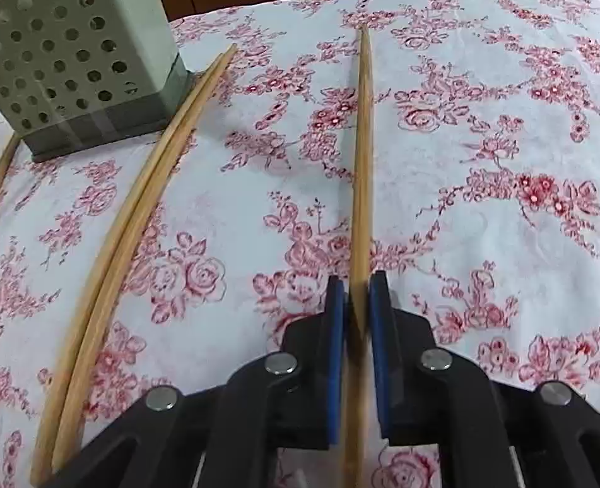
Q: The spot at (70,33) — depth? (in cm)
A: about 15.2 centimeters
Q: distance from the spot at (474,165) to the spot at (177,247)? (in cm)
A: about 13.1 centimeters
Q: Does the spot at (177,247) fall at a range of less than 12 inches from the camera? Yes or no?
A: yes
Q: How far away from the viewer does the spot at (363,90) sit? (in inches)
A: about 7.4 inches
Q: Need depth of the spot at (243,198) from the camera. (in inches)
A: about 6.6 inches
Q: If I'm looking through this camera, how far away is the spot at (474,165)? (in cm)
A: about 15.2 centimeters
